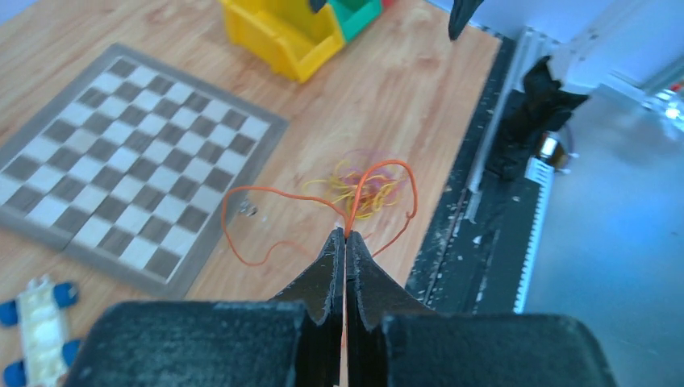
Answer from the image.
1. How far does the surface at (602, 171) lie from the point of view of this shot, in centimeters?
63.1 centimeters
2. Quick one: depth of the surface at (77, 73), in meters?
0.506 meters
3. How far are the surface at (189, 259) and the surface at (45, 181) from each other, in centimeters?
19.8 centimeters
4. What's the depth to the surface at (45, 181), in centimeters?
41.5 centimeters
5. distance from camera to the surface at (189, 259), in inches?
16.2 inches
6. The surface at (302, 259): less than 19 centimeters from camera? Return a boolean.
False
